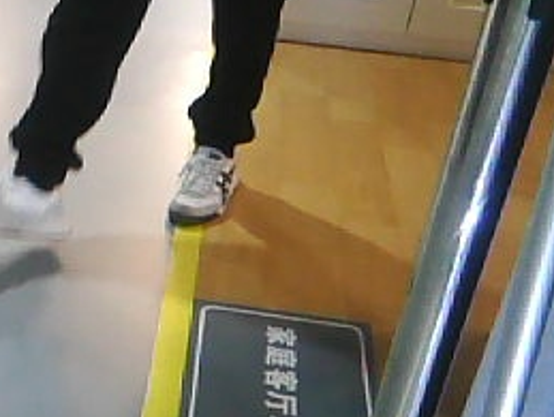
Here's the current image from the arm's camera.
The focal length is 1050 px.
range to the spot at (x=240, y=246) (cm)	202
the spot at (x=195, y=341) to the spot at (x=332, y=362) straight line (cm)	22
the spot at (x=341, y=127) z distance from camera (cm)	257
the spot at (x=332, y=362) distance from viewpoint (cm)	167
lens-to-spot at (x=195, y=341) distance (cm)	167
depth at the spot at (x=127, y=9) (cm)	176
